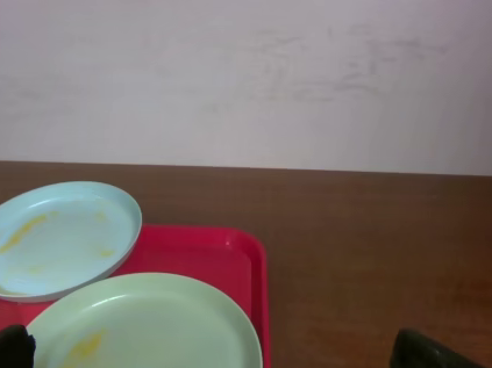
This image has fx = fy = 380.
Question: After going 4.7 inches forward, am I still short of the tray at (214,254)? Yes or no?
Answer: Yes.

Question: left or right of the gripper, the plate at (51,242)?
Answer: Left.

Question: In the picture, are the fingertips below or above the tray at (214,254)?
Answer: Below.

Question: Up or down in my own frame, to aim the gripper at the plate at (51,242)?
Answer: Down.

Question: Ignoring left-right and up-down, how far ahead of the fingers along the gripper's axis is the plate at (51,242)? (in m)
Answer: 0.296 metres.

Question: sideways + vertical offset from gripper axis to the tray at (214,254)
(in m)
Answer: Right 0.004 metres, down 0.148 metres.

